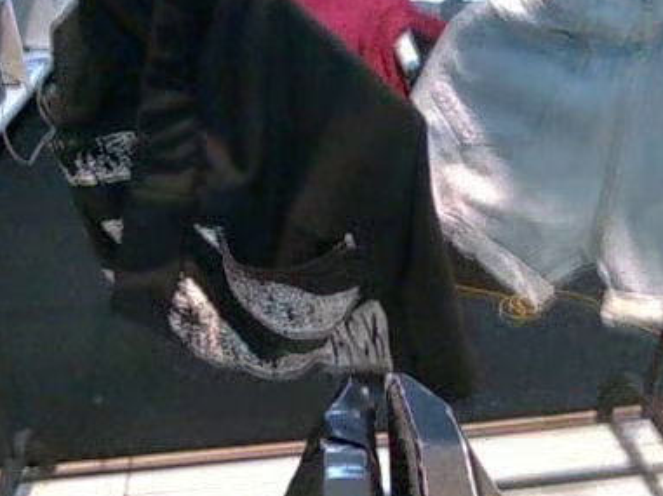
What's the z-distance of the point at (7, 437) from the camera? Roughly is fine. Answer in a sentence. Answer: It's about 1011 mm away.
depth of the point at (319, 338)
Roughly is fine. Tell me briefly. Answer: 494 mm from the camera.
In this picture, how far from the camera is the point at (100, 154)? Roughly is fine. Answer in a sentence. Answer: It's 544 mm away.
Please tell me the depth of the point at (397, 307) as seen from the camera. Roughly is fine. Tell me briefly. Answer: About 501 mm from the camera.
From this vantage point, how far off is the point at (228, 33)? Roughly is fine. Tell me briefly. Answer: About 437 mm from the camera.
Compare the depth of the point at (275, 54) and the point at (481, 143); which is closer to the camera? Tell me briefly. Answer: the point at (275, 54)
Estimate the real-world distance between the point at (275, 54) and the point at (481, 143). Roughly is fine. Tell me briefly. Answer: Around 225 mm.
